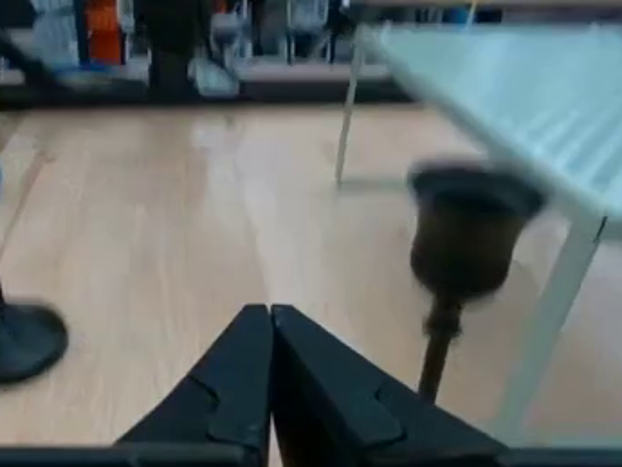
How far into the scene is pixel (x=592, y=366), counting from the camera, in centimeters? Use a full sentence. Looking through the camera, pixel (x=592, y=366) is about 36 cm away.
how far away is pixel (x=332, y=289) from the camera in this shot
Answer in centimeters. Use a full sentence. Measured from the camera, pixel (x=332, y=289) is 40 cm away.
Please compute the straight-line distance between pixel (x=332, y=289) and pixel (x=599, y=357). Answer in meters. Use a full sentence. distance from pixel (x=332, y=289) to pixel (x=599, y=357) is roughly 0.16 m
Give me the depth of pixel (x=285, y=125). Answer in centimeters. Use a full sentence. The distance between the lens and pixel (x=285, y=125) is 67 cm.
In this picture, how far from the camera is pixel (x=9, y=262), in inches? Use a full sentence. Seen from the camera, pixel (x=9, y=262) lies at a depth of 15 in.
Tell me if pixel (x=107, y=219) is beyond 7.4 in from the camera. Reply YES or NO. YES
